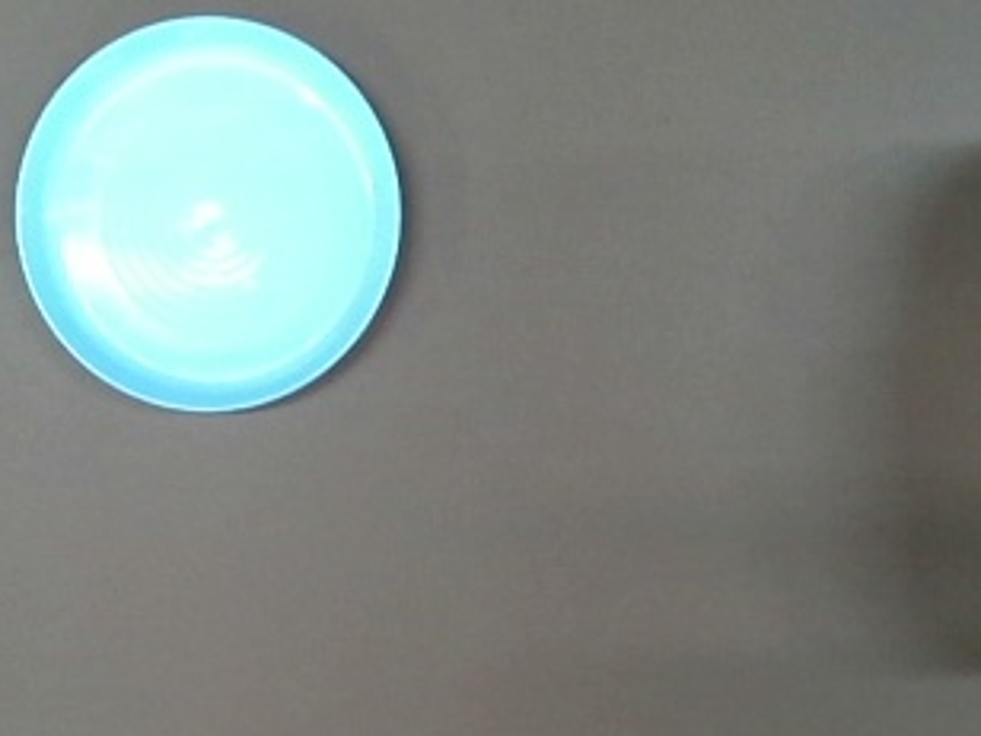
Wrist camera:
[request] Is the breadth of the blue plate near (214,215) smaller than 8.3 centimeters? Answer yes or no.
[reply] no
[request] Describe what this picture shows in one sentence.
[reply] A shiny light blue round plate sits on a plain grey surface, with a dark, blurry shadow at the right edge.
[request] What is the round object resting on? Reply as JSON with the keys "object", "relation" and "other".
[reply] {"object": "light blue plate", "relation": "on", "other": "plain grey surface"}
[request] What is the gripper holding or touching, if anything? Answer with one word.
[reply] Nothing
